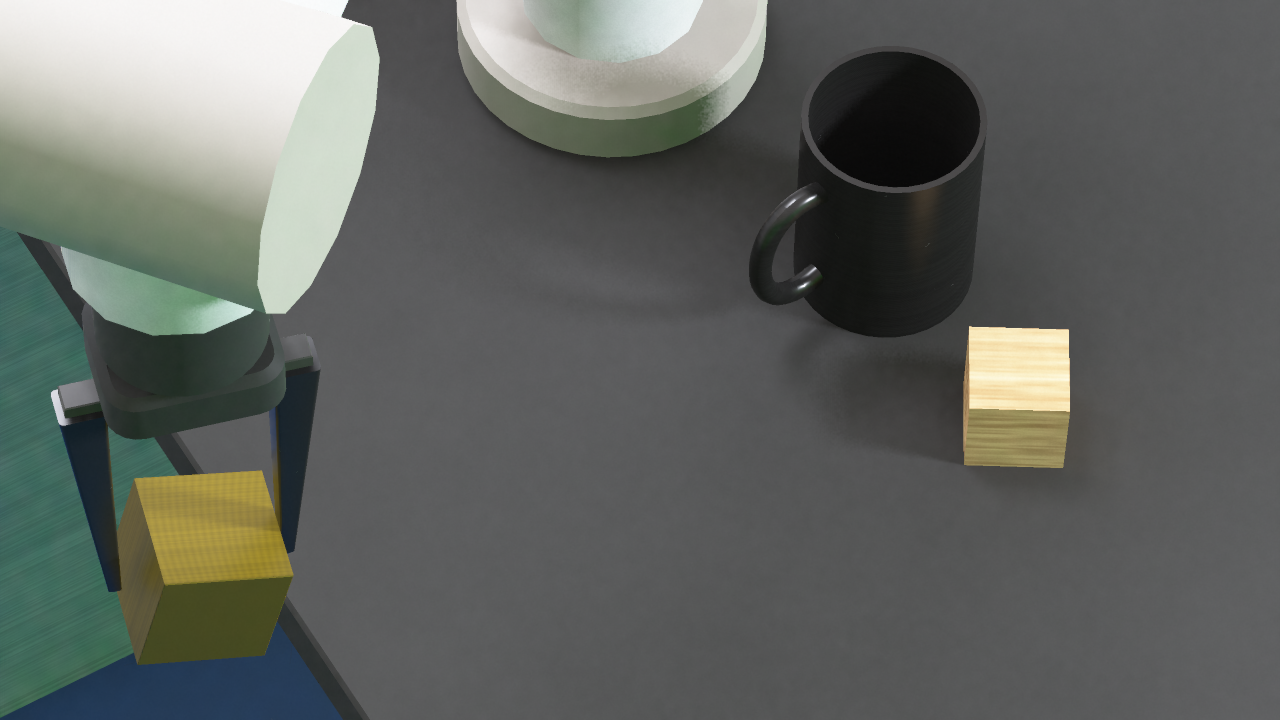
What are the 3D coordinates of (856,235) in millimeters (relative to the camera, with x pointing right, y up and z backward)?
(92, 53, -2423)

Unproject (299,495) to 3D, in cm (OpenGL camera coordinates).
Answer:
(-12.9, -5.1, -216.2)

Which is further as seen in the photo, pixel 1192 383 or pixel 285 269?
pixel 1192 383

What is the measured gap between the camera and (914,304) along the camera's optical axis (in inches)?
96.92

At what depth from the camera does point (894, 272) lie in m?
2.440

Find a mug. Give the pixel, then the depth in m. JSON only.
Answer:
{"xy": [866, 227], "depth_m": 2.417}

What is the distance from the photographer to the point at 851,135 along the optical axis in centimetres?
248.0

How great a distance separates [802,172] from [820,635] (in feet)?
0.657

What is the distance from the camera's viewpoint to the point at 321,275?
2.495 m

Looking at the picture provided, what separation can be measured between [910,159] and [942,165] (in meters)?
0.017

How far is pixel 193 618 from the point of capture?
7.122 ft

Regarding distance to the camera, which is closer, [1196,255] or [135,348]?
[135,348]

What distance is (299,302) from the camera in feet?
8.159

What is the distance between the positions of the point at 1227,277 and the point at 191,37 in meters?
0.707

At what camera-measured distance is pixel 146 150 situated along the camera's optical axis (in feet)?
6.302

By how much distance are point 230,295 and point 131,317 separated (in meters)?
0.064

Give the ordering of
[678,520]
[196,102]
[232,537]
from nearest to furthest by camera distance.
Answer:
[196,102] → [232,537] → [678,520]

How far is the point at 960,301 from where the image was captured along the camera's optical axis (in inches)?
97.94
